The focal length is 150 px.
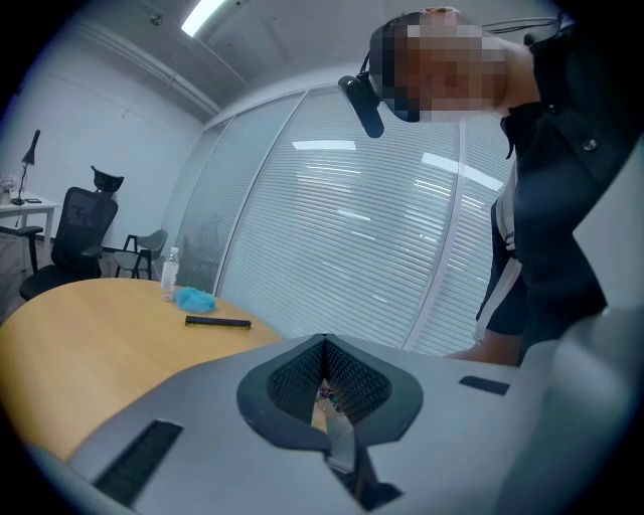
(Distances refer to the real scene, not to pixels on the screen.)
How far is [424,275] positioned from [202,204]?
5.582 feet

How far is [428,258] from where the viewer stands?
503mm

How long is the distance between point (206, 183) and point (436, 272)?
187.3 cm

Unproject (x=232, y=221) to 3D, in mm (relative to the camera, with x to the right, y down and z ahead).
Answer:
(-597, -236, 910)

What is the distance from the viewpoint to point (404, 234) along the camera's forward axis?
547mm

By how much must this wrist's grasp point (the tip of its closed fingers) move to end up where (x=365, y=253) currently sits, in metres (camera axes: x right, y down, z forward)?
(0.164, -0.066, 0.485)

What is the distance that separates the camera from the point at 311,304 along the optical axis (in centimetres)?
65.5

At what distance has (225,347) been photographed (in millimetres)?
416

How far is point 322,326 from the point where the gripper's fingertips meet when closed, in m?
0.569

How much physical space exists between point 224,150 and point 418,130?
1.636 m

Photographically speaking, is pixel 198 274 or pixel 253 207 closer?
pixel 253 207

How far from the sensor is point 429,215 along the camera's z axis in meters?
0.515

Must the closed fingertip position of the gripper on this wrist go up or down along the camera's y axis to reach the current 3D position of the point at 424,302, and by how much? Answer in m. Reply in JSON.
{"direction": "down", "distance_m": 0.114}

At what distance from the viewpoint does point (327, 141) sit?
2.404 feet

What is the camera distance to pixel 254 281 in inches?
31.30

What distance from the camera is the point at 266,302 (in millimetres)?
747

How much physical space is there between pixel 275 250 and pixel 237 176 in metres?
0.733

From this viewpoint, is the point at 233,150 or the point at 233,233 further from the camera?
the point at 233,150

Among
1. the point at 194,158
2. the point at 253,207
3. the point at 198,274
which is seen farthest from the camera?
the point at 194,158

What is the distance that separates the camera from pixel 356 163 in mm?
654

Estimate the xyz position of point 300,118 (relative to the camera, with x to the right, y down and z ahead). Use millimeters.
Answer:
(-159, -988, 847)

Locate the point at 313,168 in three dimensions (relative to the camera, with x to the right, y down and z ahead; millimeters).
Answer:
(-50, -474, 741)

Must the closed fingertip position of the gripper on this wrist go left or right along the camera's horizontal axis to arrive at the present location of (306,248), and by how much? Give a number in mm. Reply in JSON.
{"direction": "left", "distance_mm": 84}

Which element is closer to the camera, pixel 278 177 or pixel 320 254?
pixel 320 254

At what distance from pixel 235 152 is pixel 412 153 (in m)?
1.355

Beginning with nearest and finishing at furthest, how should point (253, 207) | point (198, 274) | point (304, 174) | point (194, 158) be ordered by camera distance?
point (304, 174) < point (253, 207) < point (198, 274) < point (194, 158)

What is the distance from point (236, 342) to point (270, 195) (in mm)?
766
